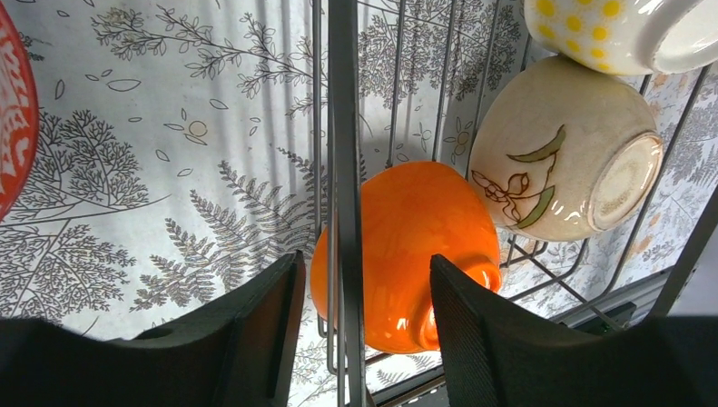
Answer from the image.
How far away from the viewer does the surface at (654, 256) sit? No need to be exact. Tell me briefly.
Looks like 55 centimetres.
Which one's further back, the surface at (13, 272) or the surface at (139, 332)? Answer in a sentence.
The surface at (139, 332) is the more distant one.
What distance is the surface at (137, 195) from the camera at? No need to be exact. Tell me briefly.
Maybe 18 centimetres.
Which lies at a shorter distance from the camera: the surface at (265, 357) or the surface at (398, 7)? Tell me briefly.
The surface at (265, 357), it seems.
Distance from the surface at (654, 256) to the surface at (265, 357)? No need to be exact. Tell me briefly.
64 centimetres or so.
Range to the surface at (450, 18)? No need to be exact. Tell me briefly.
21 centimetres from the camera.
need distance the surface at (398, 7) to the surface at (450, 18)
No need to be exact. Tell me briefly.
About 3 centimetres apart.
